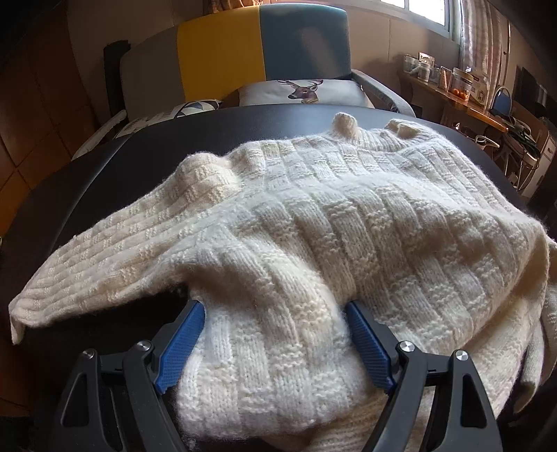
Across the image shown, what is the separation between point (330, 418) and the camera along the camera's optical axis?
7.2cm

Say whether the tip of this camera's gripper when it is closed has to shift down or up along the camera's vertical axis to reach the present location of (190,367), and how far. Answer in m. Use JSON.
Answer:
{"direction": "down", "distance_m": 0.024}

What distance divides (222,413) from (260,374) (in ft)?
0.090

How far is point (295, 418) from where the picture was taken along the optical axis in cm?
7.2

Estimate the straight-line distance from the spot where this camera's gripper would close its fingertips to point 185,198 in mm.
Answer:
118

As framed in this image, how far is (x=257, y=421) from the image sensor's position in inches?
2.88

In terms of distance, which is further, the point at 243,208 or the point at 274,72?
the point at 274,72

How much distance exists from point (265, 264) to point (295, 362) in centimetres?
5.1

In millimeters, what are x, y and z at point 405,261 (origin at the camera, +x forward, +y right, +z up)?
(111, 77, -10)

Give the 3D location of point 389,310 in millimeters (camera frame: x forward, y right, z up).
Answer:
(107, 65, -37)

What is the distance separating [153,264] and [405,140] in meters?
0.275

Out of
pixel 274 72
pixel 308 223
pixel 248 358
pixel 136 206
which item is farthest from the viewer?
pixel 274 72

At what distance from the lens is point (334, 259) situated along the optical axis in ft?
0.372

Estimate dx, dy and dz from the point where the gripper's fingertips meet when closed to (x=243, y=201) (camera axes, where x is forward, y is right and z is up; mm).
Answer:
(22, -24, 67)

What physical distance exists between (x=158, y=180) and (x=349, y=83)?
0.734 metres

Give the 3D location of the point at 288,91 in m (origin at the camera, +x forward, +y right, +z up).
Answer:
(0.564, 0.041, 0.495)

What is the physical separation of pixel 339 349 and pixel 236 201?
0.402 ft

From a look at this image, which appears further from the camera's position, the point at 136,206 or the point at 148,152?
the point at 148,152

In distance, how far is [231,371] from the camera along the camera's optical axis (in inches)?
3.49

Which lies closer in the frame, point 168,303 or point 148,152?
point 168,303

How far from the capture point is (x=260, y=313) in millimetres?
102

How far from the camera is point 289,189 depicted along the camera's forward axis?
147mm

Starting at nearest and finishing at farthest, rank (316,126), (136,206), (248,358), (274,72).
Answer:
(248,358)
(136,206)
(316,126)
(274,72)

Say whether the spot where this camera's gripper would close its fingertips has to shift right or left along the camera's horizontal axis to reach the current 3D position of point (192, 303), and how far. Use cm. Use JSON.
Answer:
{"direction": "left", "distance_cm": 4.5}

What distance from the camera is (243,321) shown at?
104 millimetres

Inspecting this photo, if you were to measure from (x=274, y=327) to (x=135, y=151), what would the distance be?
402mm

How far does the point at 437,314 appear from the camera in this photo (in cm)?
9.4
